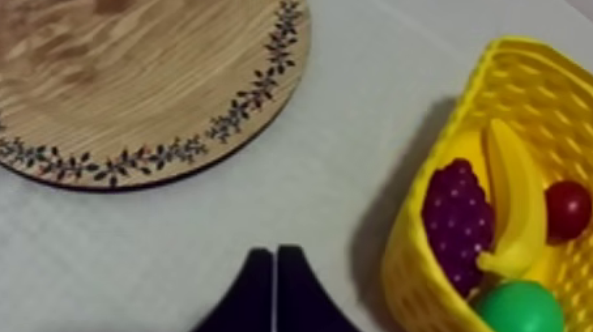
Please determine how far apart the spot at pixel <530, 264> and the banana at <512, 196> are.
5.6cm
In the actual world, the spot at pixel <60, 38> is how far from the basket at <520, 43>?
33.5cm
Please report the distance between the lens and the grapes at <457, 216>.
30.3cm
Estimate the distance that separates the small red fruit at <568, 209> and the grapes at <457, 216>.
11.5cm
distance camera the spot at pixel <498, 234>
33.0cm
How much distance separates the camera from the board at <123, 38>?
36.3cm
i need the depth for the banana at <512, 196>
34.5cm
